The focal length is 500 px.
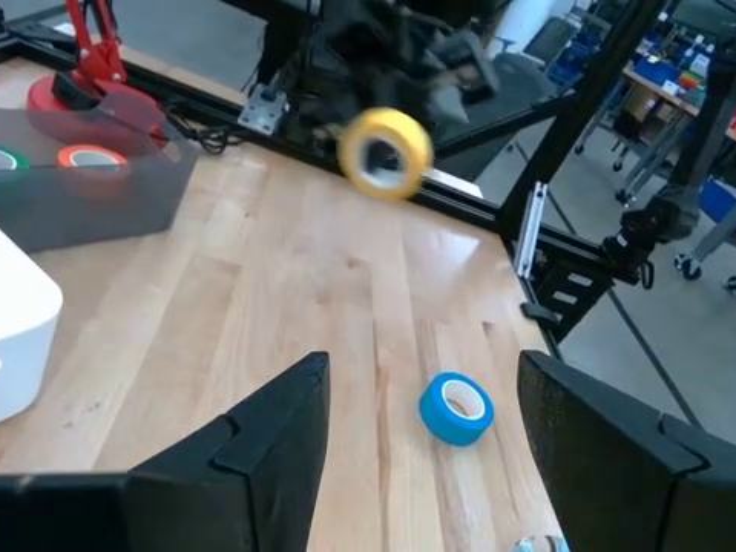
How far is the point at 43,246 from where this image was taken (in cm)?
40.3

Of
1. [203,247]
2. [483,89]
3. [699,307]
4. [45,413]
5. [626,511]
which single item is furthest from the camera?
[699,307]

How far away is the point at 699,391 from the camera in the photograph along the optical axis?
241.7 cm

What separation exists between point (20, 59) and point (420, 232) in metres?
0.562

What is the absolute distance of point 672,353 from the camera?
2.627 m

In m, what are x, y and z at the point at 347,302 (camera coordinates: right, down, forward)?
(-0.021, 0.028, 0.513)

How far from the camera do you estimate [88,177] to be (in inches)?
15.19

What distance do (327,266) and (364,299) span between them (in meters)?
0.058

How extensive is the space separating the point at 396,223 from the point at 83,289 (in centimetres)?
40.9

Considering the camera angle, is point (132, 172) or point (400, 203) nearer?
point (132, 172)

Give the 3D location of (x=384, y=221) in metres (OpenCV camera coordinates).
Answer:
(0.022, -0.075, 0.684)

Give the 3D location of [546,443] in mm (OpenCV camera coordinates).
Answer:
(33, 31, 91)

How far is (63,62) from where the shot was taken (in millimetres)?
647

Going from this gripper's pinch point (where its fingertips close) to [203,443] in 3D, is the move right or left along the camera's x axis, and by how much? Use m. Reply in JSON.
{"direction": "left", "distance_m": 0.034}

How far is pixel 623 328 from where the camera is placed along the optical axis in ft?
8.635

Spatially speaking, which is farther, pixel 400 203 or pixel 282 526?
pixel 400 203

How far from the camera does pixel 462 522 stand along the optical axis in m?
0.362

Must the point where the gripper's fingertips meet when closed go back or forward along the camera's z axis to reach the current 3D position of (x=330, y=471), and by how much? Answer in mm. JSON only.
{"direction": "forward", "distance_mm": 244}

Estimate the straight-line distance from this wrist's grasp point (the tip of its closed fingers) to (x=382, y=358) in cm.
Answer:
36.4

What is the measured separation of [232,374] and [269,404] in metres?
0.326

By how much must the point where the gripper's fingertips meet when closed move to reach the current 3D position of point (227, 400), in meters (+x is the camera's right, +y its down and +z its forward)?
(-0.115, 0.072, 0.258)

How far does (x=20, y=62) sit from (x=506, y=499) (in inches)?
29.36

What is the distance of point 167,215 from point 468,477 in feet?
1.174

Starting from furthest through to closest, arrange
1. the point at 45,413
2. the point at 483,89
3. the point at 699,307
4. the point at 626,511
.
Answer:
1. the point at 699,307
2. the point at 483,89
3. the point at 45,413
4. the point at 626,511

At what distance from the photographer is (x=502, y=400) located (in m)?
0.487

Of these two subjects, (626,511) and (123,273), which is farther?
(123,273)

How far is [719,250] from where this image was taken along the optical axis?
408.3 centimetres
